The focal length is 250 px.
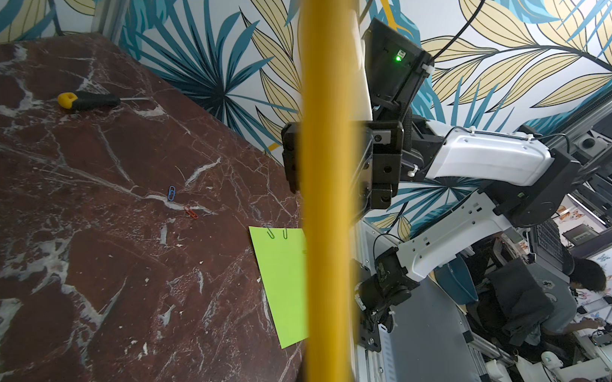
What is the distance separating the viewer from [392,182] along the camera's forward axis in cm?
21.7

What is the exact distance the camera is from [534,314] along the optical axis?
6.161 feet

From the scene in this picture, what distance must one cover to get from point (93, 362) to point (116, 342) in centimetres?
2.3

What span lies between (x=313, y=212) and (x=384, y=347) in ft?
1.96

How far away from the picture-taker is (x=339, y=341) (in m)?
0.06

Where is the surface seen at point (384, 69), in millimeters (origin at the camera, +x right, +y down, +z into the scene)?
(76, -108, 233)

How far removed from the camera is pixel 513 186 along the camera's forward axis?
14.70 inches

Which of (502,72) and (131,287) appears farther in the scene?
(502,72)

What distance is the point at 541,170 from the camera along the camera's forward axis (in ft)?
1.08

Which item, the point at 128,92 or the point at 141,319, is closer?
the point at 141,319

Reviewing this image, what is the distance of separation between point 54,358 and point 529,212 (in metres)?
0.60

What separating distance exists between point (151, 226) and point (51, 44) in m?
0.38

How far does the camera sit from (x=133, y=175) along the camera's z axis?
42.7cm

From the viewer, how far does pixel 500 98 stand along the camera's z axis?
0.60 meters

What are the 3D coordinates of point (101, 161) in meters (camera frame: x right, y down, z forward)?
(-0.311, -0.043, 0.409)

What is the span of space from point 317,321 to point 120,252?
1.244 ft

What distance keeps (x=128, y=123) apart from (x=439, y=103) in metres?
0.69

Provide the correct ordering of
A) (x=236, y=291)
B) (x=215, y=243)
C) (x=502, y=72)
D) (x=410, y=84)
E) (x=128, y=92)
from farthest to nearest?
(x=502, y=72) → (x=128, y=92) → (x=215, y=243) → (x=236, y=291) → (x=410, y=84)

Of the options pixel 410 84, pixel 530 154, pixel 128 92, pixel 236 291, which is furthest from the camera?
pixel 128 92

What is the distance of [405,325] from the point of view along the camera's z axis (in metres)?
0.63

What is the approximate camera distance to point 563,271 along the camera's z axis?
2.480 feet

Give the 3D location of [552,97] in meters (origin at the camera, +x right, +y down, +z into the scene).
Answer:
(0.624, -0.221, 0.588)

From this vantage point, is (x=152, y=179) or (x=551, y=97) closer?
(x=152, y=179)
